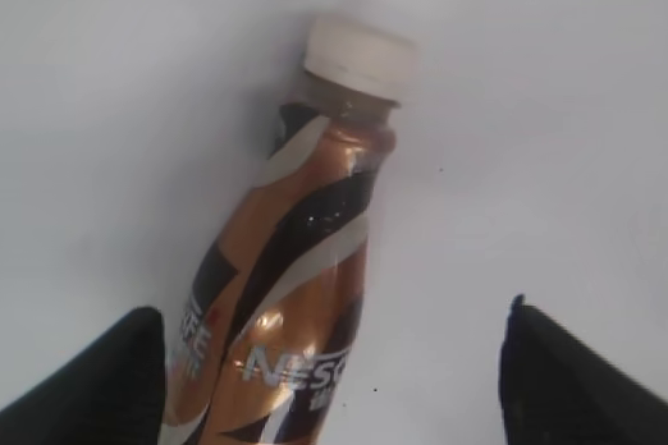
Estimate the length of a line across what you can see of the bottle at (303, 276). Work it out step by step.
True span ≈ 5.0 cm
Edge pixels: (211, 245), (362, 296)
Apparent span = √((362 − 211)² + (296 − 245)²) = 159 px
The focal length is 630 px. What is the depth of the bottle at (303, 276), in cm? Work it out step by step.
Depth = focal length × true span / apparent span = 630 × 5.0 / 159 = 19.8 cm
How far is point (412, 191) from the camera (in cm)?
23.3
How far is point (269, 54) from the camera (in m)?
0.21
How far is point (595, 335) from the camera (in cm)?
26.2
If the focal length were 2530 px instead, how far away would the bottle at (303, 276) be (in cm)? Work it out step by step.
Depth = focal length × true span / apparent span = 2530 × 5.0 / 159 = 79.6 cm
